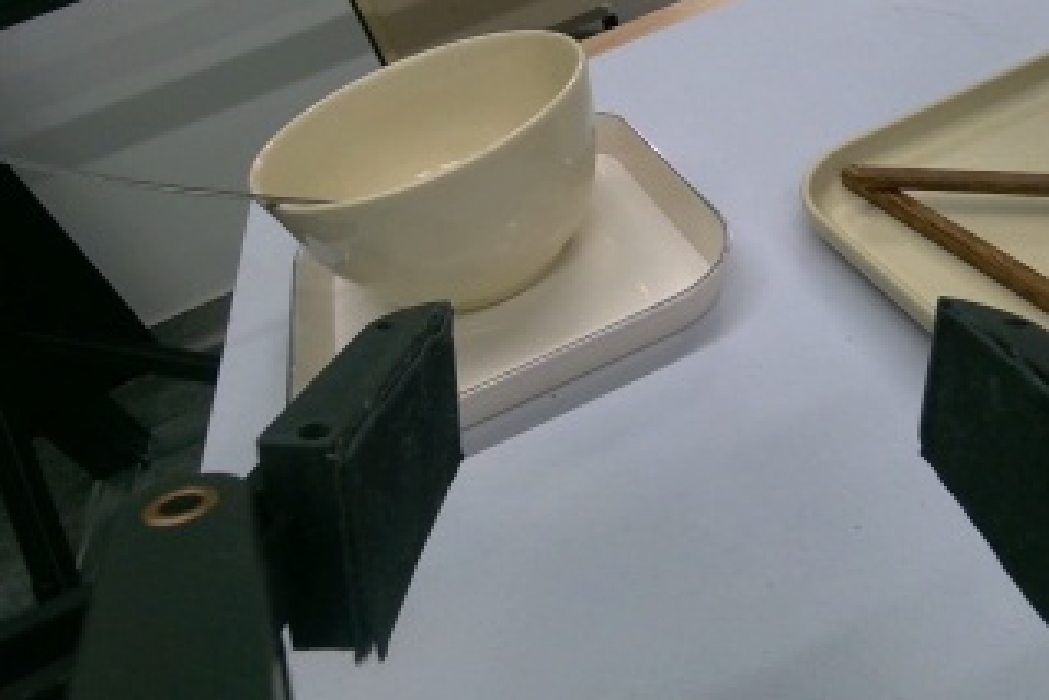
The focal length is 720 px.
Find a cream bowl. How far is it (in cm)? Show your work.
Pixel: (432, 228)
Opposite edges: (293, 232), (593, 132)
Apparent size = sqrt((593 - 293)**2 + (232 - 132)**2) = 316 px
Physical size ~ 9.8 cm
Depth = focal length * physical size / apparent size = 720 * 9.8 / 316 = 22.3 cm
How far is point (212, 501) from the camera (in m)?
0.064
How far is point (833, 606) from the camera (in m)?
0.150
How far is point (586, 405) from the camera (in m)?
0.213
